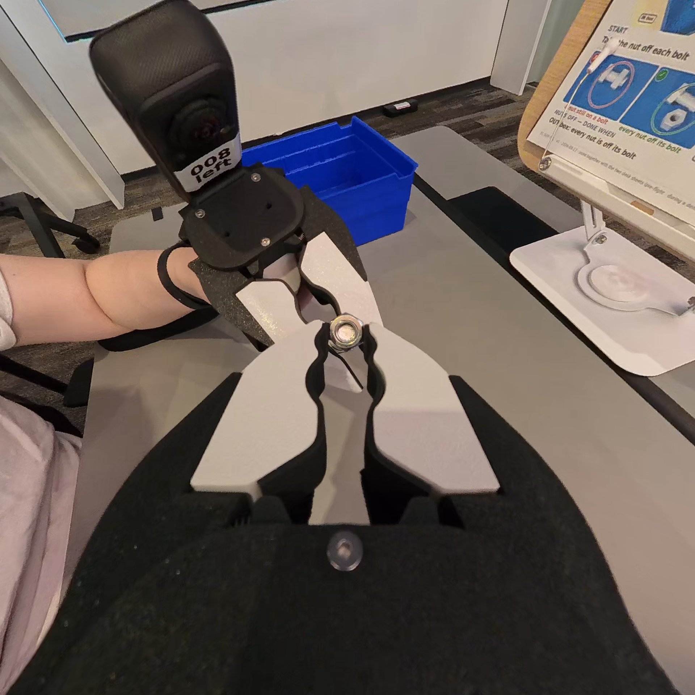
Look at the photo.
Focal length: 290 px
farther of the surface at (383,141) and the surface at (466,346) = surface at (383,141)
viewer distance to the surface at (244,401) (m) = 0.083
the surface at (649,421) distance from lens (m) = 0.285
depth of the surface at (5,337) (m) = 0.292
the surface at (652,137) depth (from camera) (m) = 0.239
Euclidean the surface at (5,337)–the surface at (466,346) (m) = 0.491
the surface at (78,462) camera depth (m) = 0.351
